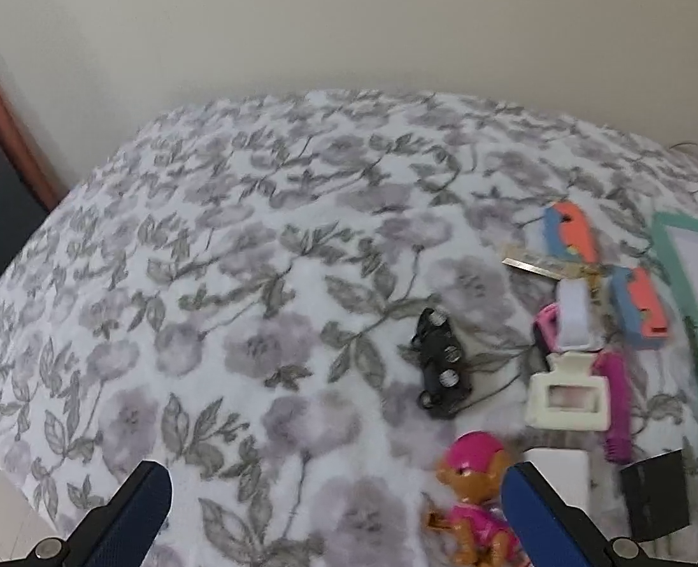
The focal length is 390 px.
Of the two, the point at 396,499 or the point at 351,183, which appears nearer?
the point at 396,499

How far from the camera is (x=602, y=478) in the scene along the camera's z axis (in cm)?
19.1

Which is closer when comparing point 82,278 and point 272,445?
point 272,445

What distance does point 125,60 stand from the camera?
70.6 centimetres

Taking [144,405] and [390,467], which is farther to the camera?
[144,405]

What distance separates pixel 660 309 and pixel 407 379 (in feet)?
0.713

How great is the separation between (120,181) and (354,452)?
58.2cm

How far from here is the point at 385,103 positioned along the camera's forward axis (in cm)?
54.4

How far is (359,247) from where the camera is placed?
1.144 feet

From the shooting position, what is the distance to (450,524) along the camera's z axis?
0.188 metres

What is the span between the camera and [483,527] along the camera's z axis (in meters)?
0.170

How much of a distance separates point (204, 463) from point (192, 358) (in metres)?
0.092

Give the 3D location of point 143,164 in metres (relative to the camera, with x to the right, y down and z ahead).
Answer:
(-0.340, -0.215, 0.579)

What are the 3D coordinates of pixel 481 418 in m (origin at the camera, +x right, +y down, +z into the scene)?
(0.087, 0.085, 0.233)

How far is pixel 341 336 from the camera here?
0.953 ft

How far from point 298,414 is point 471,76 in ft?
1.808

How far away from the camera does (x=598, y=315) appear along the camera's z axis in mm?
270

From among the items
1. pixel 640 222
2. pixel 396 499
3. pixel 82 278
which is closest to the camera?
pixel 396 499

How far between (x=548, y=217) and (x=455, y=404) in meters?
0.207

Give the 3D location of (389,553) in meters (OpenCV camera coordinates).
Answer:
(0.025, 0.153, 0.185)

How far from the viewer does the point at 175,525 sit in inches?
8.23

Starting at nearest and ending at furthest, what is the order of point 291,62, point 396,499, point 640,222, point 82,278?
point 396,499, point 640,222, point 82,278, point 291,62

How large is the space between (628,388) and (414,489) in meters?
0.170
